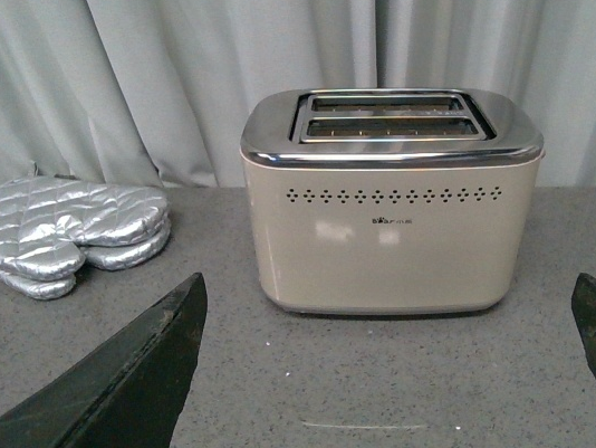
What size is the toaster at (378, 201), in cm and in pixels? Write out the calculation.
True size ≈ 22.9 cm
Opposite edges: (249, 201), (529, 201)
Apparent size = 529 − 249 = 280 px
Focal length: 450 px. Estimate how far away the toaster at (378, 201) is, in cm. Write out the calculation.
Depth = focal length × true size ÷ apparent size = 450 × 22.9 ÷ 280 = 36.8 cm
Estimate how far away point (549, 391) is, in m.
0.365
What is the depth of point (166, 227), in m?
0.526
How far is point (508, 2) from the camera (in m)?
0.513
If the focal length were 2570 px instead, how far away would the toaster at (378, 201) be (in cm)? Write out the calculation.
Depth = focal length × true size ÷ apparent size = 2570 × 22.9 ÷ 280 = 210.2 cm
